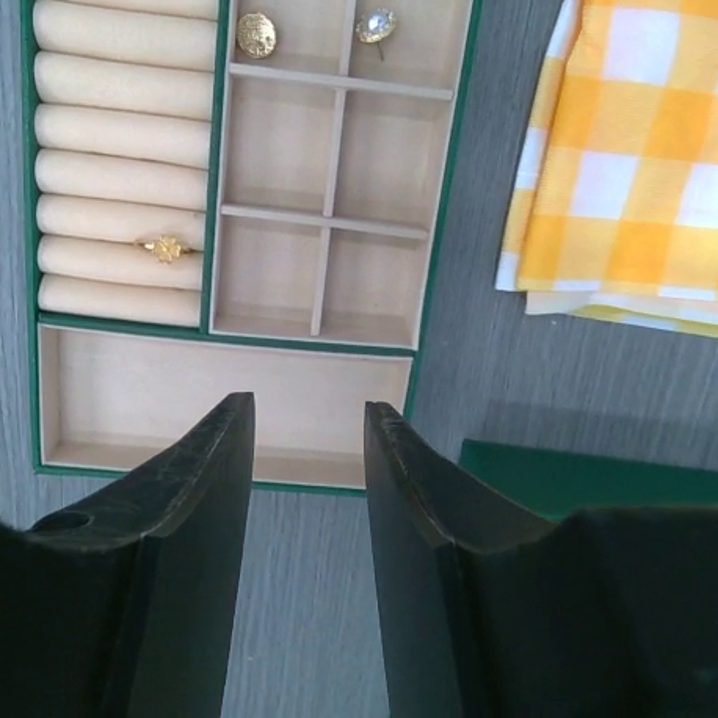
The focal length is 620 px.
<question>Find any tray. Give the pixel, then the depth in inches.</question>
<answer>(217, 154), 8.6 inches</answer>
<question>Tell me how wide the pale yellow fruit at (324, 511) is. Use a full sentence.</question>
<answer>This photo doesn't show any pale yellow fruit.</answer>
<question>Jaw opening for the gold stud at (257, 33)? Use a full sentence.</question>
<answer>To grasp the gold stud at (257, 33), the gripper must open about 0.6 inches.</answer>
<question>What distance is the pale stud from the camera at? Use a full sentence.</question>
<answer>Measured from the camera, the pale stud is 8.6 inches away.</answer>
